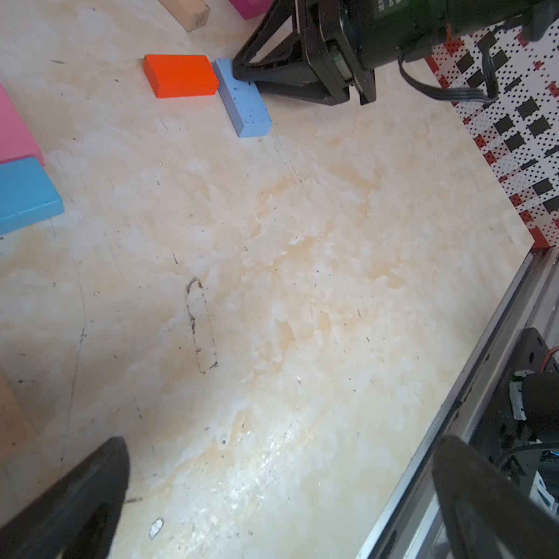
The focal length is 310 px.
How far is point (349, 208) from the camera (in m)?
0.300
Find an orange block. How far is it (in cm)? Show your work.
Location: (180, 74)
Edge pixels: (146, 76), (215, 76)
Size in pixels = 215 - 146 = 69 px
Actual size ≈ 5.2 cm
Distance from the camera = focal length · actual size / size in pixels = 310 · 5.2 / 69 = 23.4 cm
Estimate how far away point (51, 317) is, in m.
0.165
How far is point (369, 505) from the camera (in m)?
0.220
